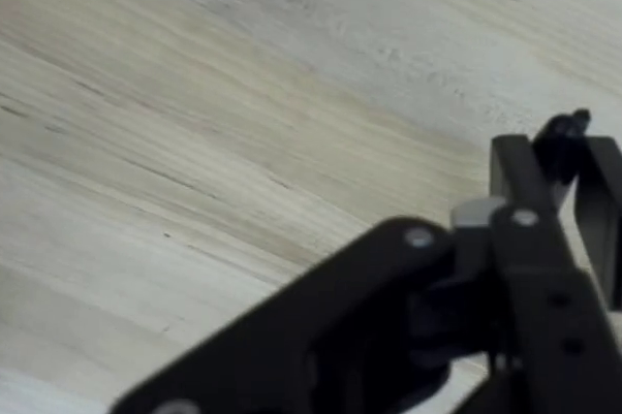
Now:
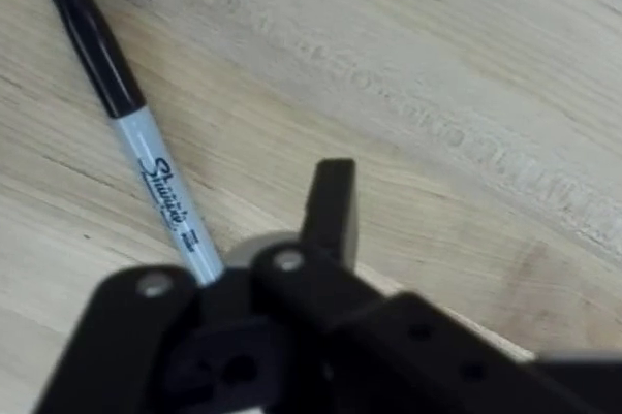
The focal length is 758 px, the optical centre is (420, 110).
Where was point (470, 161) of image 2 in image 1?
hidden
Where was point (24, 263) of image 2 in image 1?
[107, 261]
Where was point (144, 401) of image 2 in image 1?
on the gripper
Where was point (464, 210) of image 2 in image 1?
hidden
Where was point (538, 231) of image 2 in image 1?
hidden
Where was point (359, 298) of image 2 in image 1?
on the gripper
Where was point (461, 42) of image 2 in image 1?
[537, 41]
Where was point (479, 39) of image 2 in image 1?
[556, 38]
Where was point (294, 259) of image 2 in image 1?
on the gripper
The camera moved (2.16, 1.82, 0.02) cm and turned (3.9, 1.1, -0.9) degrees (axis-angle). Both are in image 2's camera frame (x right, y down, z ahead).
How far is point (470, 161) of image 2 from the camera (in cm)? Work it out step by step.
Match in image 1: hidden, so can't triangulate
Depth ≈ 27.8 cm
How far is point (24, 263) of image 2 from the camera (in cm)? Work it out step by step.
Match in image 1: (107, 261)
Lens distortion: small
Without the rotation = (107, 261) rotated by (-3.9, -1.1, 0.9) degrees = (82, 312)
Disparity in x = 82 − 24 = 58 px
Pixels from centre = 82 − 420 = -338 px
Depth = (focal length × move right − pixels from centre × move ahead) / disparity = (758 × 2.16 − (-338) × 0.02) / 58 = (1637.28 − (-6.76)) / 58 = 1644.04 / 58 = 28.3 cm
